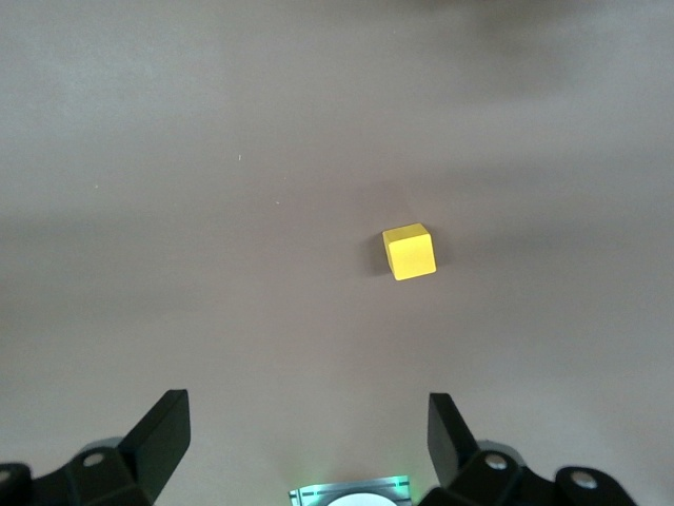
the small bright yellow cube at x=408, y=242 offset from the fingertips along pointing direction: 12.3 inches
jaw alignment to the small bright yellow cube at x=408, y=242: 3.6 inches right, 1.5 inches up
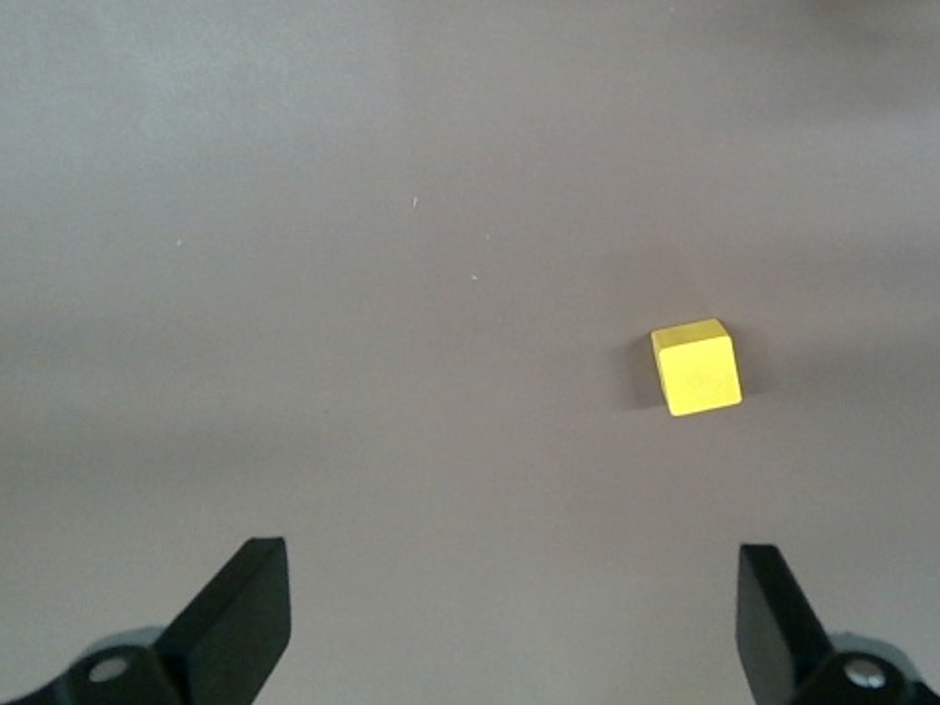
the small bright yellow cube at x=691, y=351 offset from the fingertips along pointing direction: 13.8 inches
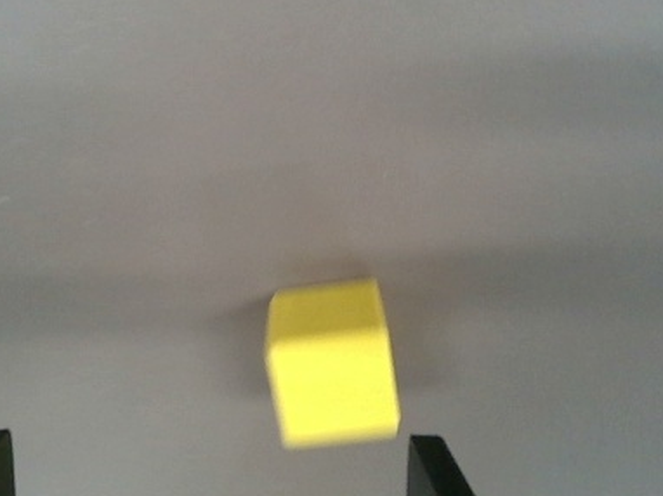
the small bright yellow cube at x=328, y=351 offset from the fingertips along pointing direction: 4.5 inches
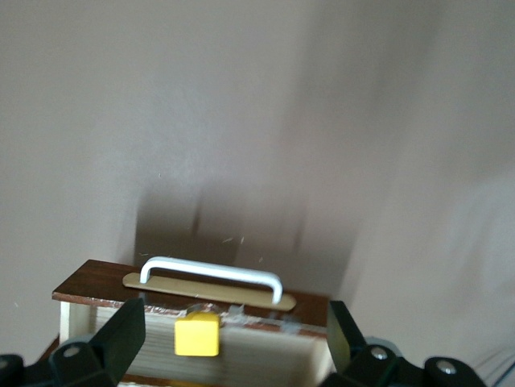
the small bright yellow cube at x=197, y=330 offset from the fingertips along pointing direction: 7.3 inches
